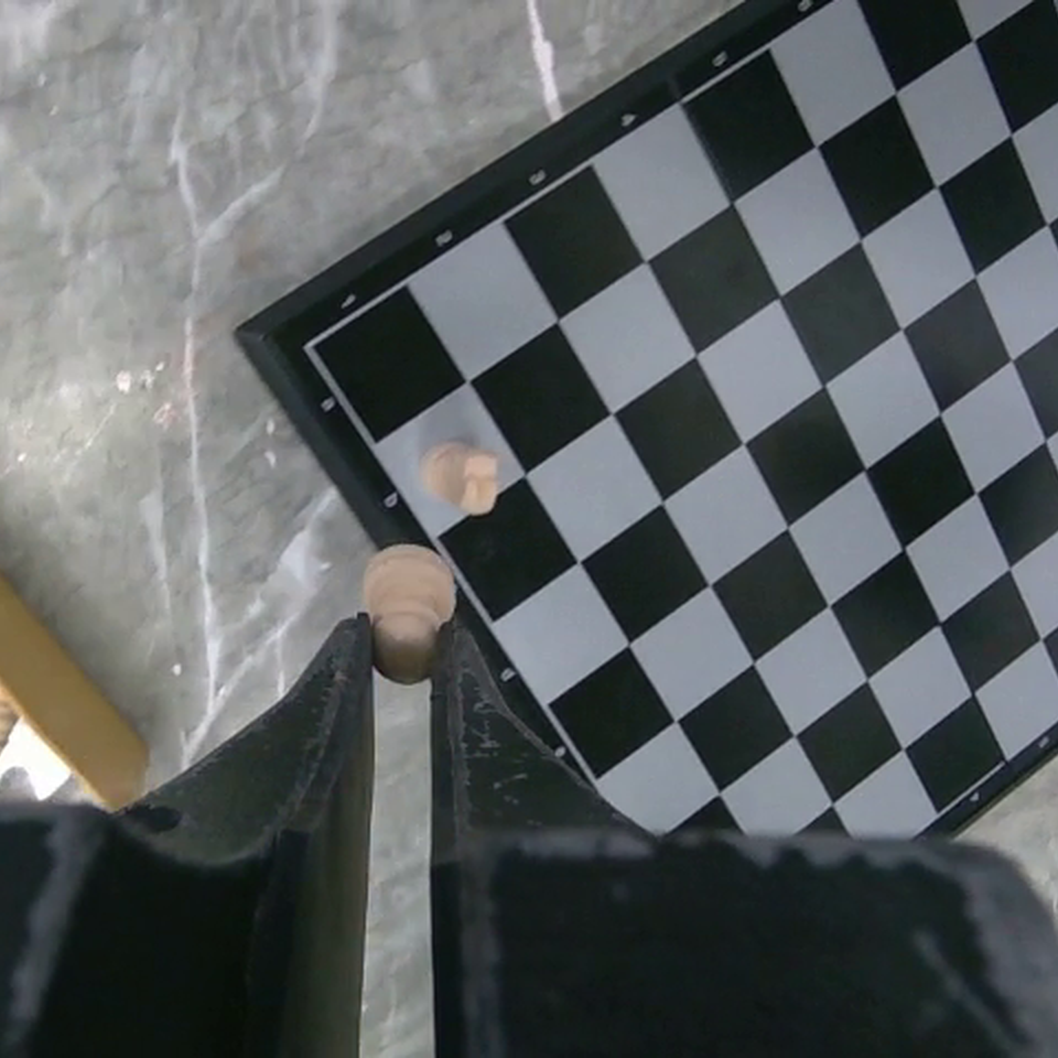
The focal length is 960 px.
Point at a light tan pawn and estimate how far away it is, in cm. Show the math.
Pixel: (404, 574)
Edges: (369, 613), (452, 613)
Size in the image = 452 - 369 = 83 px
Actual size ≈ 1.4 cm
Depth = focal length · actual size / size in the image = 960 · 1.4 / 83 = 16.2 cm
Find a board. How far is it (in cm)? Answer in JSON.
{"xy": [794, 309], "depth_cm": 28.8}
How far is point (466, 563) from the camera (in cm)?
27.5
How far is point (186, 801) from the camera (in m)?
0.080
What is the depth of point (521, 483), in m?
0.276
